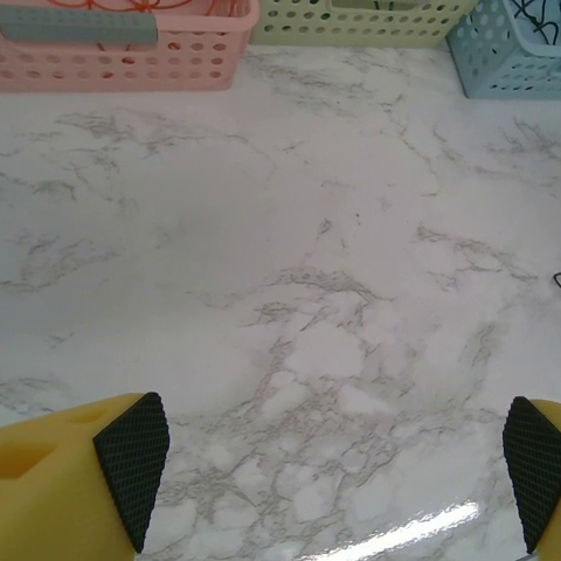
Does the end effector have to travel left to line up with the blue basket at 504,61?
no
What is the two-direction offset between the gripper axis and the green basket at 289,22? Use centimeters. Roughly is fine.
4 centimeters to the left, 8 centimeters up
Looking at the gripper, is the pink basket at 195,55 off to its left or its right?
left
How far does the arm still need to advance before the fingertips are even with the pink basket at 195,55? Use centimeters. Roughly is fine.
roughly 27 centimeters
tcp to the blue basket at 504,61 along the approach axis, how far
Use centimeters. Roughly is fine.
roughly 36 centimeters
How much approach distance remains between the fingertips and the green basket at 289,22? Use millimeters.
roughly 350 millimeters
